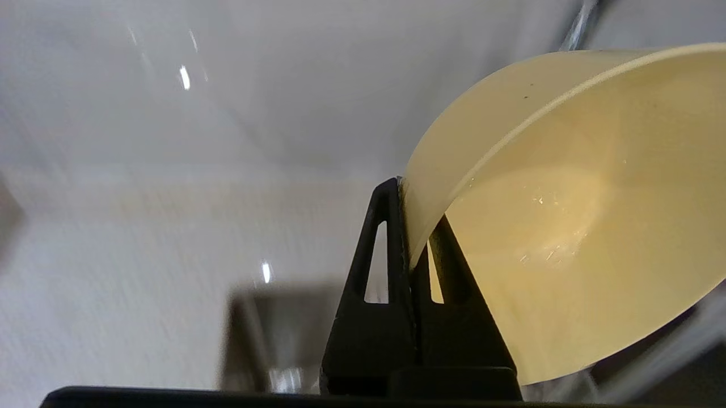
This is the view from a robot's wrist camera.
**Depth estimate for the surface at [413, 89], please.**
38.9 centimetres, roughly.

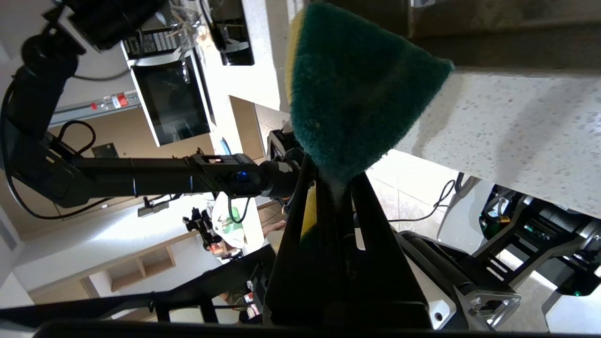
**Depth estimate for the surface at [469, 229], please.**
108.5 centimetres, roughly.

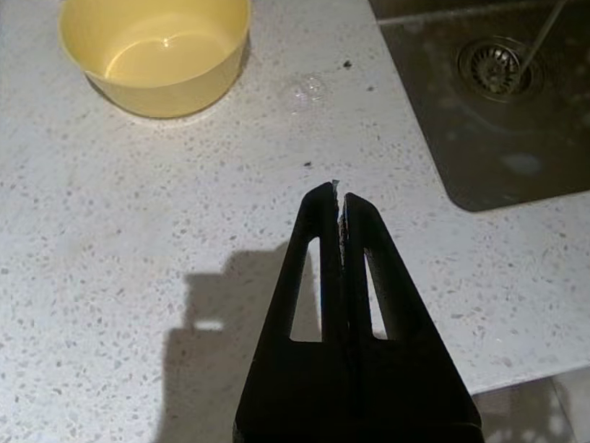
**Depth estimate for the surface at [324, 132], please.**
32.4 centimetres, roughly.

